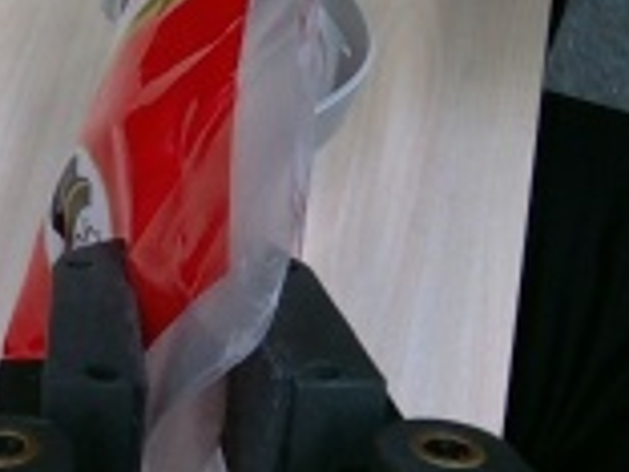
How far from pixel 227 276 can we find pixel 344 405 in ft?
0.066

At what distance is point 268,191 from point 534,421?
1.299ft

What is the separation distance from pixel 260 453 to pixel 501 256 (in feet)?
1.026

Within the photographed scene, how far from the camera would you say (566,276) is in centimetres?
48.2

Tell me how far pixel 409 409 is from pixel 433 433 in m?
0.284

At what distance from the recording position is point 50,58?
0.384m

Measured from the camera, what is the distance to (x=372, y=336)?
369 millimetres

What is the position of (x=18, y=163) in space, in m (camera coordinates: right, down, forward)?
(-0.126, -0.032, 0.363)

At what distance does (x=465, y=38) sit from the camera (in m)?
0.427

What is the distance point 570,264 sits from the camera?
484mm

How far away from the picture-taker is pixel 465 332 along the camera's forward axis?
37.7 centimetres

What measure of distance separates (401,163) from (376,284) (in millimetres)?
56

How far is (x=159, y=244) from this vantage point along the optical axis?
109 mm

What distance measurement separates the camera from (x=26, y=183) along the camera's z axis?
36.1cm

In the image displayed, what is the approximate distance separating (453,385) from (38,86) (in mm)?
217

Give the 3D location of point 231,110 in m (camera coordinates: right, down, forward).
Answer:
(-0.010, -0.014, 0.101)

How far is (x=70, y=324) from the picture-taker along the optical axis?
0.302ft

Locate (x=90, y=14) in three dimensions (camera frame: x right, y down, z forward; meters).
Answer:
(-0.102, -0.101, 0.395)
